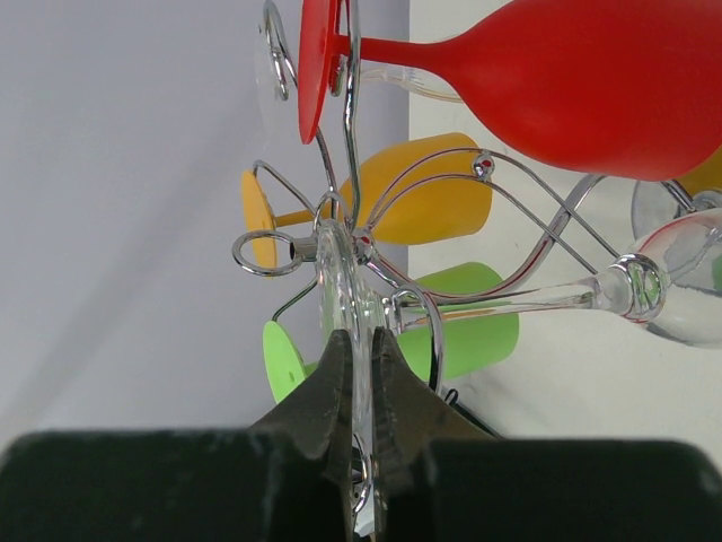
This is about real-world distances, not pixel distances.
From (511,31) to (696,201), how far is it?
0.266 meters

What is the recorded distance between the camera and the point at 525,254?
1.943ft

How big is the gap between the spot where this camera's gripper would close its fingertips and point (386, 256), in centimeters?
77.6

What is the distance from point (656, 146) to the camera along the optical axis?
0.641 feet

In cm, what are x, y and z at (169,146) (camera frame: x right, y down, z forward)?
(-28.7, -18.7, 73.6)

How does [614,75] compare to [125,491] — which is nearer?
[125,491]

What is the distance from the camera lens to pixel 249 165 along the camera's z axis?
0.787 meters

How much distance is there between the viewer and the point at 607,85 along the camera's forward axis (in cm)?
18.1

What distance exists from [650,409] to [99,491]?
1.715 ft

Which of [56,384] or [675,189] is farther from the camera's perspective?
[56,384]

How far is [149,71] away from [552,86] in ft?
2.213

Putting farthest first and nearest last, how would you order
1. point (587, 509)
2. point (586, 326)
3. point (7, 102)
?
point (7, 102), point (586, 326), point (587, 509)

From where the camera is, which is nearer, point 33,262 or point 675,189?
point 675,189

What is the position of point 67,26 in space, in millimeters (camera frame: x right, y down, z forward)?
(-391, -325, 653)

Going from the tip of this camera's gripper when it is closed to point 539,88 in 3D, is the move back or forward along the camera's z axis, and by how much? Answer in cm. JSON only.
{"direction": "forward", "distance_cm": 3.5}

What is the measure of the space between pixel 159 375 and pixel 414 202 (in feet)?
2.156

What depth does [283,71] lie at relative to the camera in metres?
0.258

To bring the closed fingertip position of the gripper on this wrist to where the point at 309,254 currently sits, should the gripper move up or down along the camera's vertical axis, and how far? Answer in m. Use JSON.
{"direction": "up", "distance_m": 0.027}

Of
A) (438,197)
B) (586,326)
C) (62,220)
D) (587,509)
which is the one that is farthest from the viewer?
(62,220)

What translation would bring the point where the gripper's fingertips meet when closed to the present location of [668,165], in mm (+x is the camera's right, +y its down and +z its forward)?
(130, -64, 55)

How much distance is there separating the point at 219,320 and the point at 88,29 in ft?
1.517

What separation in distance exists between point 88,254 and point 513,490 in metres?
0.820

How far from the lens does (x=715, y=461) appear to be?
0.396 metres

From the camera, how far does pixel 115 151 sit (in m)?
0.712

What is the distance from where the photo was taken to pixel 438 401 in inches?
3.43

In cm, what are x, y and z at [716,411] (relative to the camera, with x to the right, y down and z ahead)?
(29.5, 11.6, 39.2)

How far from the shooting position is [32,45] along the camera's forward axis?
64.5 cm
